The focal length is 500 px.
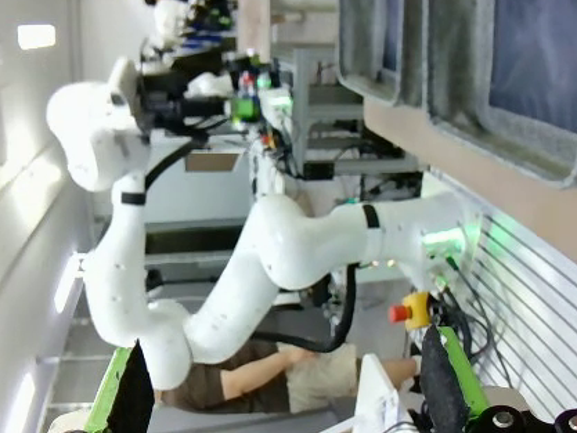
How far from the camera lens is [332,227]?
882mm

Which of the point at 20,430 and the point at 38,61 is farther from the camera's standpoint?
the point at 38,61

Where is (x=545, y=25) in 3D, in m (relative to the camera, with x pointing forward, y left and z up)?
(0.458, -0.272, 0.199)

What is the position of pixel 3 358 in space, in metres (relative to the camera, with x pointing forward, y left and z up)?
(2.769, 1.801, -0.909)

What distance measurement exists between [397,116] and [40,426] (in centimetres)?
319.4

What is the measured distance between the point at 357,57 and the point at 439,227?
1.166ft

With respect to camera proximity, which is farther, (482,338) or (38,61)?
(38,61)

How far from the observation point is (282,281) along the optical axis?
0.836 metres

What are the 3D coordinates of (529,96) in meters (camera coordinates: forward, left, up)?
(0.509, -0.268, 0.133)

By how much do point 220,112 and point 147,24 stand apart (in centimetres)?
529.8

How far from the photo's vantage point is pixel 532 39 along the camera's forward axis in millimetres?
486

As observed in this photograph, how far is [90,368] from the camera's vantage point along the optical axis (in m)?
3.503

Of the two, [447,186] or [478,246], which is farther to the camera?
[447,186]

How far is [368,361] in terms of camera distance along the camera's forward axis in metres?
1.203

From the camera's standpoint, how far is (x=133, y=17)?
530.2 centimetres

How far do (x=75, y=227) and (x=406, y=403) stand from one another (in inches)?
178.32

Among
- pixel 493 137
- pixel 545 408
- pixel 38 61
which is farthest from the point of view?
pixel 38 61

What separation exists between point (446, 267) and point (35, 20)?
4.277 metres

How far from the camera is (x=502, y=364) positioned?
807mm

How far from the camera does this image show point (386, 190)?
2638 millimetres

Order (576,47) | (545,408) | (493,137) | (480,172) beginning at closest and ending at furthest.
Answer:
(576,47)
(493,137)
(480,172)
(545,408)

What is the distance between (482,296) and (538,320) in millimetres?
170

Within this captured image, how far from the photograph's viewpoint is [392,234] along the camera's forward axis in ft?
3.017
